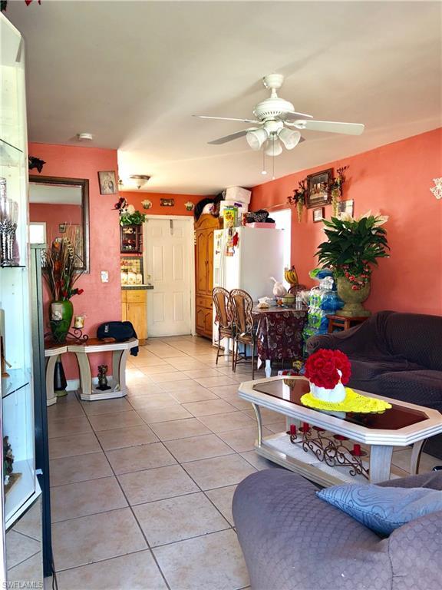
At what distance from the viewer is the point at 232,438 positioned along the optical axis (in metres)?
3.37

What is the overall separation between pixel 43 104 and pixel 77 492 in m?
2.67

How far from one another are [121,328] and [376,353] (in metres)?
2.46

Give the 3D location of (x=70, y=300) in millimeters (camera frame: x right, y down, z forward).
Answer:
(-1522, 58, 4535)

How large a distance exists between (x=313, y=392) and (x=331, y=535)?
61.9 inches

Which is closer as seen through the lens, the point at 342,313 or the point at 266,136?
the point at 266,136

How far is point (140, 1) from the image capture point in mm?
1987

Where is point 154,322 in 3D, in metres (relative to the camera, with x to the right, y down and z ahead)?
(-1.17, 0.48, 7.92)

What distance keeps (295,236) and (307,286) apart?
0.69 metres

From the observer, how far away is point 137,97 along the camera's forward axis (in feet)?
10.3

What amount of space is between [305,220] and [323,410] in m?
3.58

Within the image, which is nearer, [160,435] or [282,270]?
[160,435]

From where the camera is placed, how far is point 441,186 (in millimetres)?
3893

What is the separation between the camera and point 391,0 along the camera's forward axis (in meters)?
2.00

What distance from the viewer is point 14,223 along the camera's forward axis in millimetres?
1640

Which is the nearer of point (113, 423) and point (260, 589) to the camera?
point (260, 589)

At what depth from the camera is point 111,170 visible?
463 centimetres

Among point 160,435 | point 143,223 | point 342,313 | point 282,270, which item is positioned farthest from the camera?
point 143,223

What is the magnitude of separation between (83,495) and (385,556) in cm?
209

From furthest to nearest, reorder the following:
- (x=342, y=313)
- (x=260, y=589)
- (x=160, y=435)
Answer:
(x=342, y=313)
(x=160, y=435)
(x=260, y=589)

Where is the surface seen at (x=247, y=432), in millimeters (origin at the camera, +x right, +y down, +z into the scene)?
(205, 1065, 3477)

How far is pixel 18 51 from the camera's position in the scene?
5.41ft

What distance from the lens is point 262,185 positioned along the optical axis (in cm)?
669
